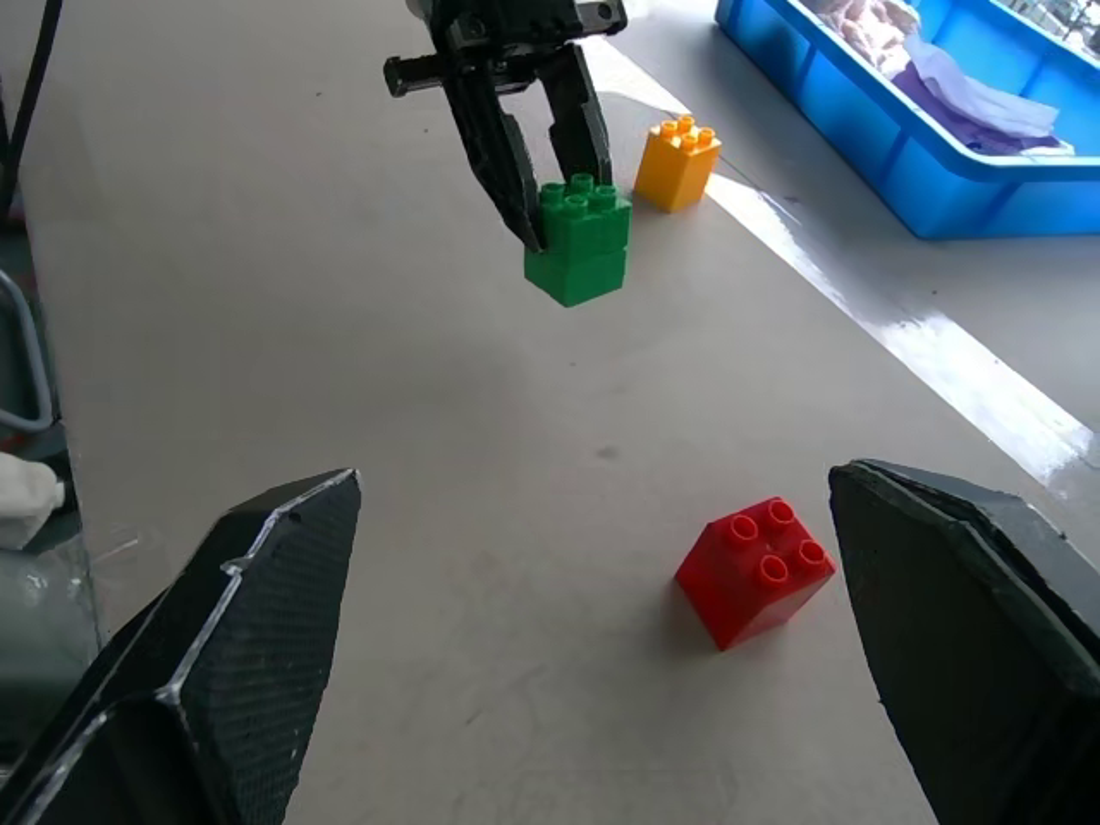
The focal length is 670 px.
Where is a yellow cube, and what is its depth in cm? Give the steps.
Pixel: (679, 158)
Endpoints: (661, 211), (692, 118)
Size in the image = √((692 - 661)² + (211 - 118)²) = 98 px
Actual size ≈ 5.1 cm
Distance = focal length · actual size / size in the image = 670 · 5.1 / 98 = 34.9 cm
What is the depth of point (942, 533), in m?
0.071
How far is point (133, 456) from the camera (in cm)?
23.6
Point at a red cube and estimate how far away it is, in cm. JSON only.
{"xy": [757, 571], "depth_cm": 20.0}
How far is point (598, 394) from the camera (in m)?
0.281
